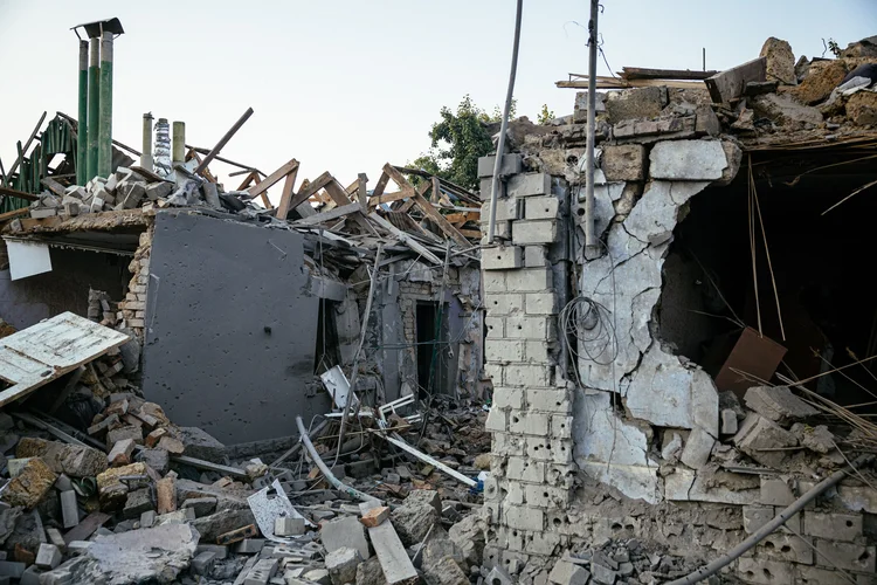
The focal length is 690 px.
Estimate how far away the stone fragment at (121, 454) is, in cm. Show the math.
Opposite edges: (133, 439), (110, 465)
Physical span ≈ 31.7 cm
Span in pixels = √((133 - 110)² + (465 - 439)²) = 35 px
Distance = focal length · physical span / span in pixels = 690 · 31.7 / 35 = 624.9 cm
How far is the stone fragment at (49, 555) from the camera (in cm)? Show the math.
Opposite edges: (36, 555), (62, 555)
Physical span ≈ 18.5 cm
Span in pixels = 62 - 36 = 26 px
Distance = focal length · physical span / span in pixels = 690 · 18.5 / 26 = 491.0 cm
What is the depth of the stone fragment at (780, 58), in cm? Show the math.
Opposite edges: (770, 37), (787, 85)
Physical span ≈ 37.7 cm
Span in pixels = √((787 - 770)² + (85 - 37)²) = 51 px
Distance = focal length · physical span / span in pixels = 690 · 37.7 / 51 = 510.1 cm
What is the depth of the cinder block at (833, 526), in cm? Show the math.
Opposite edges: (804, 524), (862, 528)
Physical span ≈ 36.9 cm
Span in pixels = √((862 - 804)² + (528 - 524)²) = 58 px
Distance = focal length · physical span / span in pixels = 690 · 36.9 / 58 = 439.0 cm
